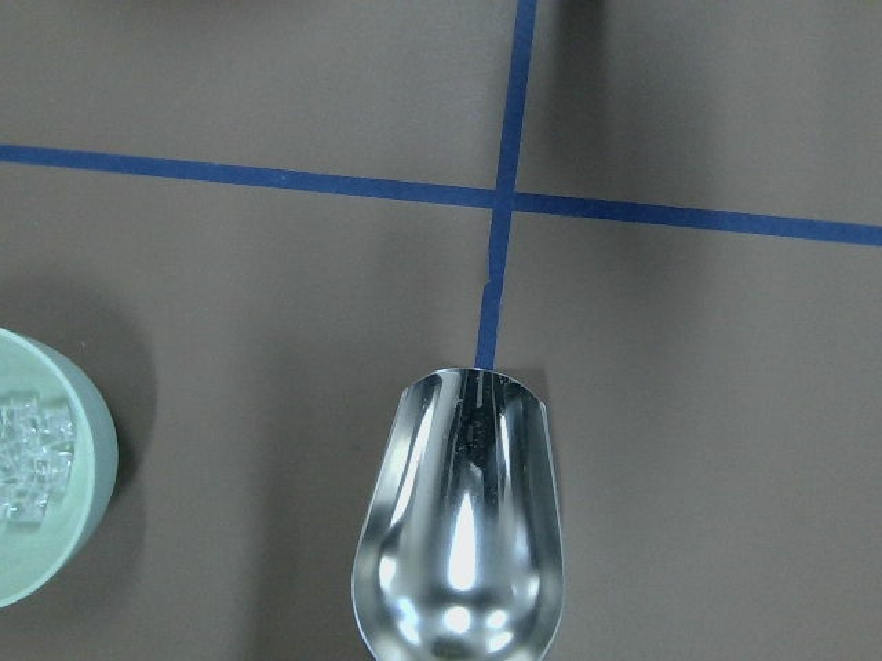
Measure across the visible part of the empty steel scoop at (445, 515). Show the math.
True size ≈ 9.3 cm
Endpoints: (367, 515), (558, 515)
Size in pixels = 558 − 367 = 191 px
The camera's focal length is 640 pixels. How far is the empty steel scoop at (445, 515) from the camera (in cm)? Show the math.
Distance = focal length × true size ÷ size in pixels = 640 × 9.3 ÷ 191 = 31.2 cm
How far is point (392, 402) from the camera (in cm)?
33.9
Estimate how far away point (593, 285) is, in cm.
33.2
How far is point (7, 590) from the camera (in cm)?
30.7
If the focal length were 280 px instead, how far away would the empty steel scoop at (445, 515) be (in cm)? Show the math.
Distance = focal length × true size ÷ size in pixels = 280 × 9.3 ÷ 191 = 13.6 cm
